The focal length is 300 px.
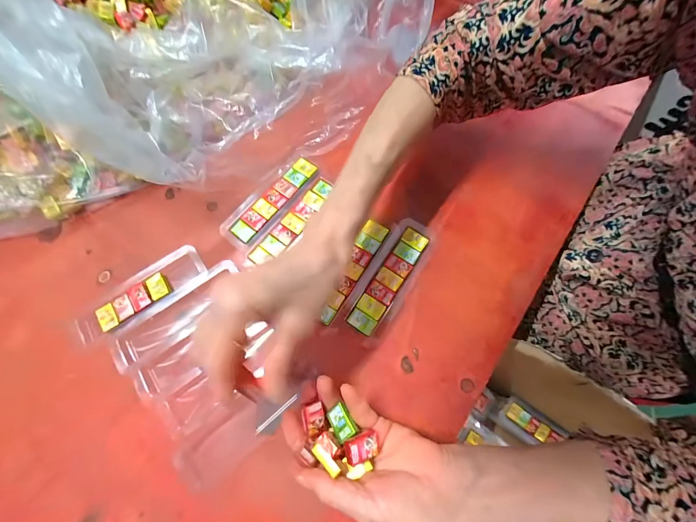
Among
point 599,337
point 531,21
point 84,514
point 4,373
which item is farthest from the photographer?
point 599,337

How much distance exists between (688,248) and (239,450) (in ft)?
1.325

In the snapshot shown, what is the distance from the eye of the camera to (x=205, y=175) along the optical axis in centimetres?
29.1

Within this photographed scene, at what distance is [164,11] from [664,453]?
675 millimetres

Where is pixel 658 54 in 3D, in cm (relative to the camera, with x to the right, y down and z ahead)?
(20.9, -13.9, 19.9)

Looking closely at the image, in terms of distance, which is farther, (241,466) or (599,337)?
(599,337)

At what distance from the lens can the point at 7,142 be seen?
32.2 centimetres

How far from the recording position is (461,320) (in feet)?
0.945

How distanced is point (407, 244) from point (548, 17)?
0.198 metres

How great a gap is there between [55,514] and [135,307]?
0.590 feet

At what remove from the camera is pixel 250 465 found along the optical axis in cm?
25.5

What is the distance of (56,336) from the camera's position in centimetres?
29.6

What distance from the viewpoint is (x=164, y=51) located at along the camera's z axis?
30.4 centimetres

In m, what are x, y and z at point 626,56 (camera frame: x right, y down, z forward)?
(0.190, -0.140, 0.202)

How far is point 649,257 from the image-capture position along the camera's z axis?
0.295 metres

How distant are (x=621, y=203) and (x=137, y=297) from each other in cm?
52.7

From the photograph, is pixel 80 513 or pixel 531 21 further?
pixel 80 513

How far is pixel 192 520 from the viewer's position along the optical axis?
247mm

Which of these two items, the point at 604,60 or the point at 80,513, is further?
the point at 80,513

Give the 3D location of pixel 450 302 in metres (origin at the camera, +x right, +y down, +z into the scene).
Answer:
(0.102, 0.041, 0.295)

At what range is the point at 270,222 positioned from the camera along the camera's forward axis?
323 mm

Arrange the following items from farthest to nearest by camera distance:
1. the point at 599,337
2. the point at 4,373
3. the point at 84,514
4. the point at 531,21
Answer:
the point at 599,337
the point at 4,373
the point at 84,514
the point at 531,21

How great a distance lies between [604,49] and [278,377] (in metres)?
0.310
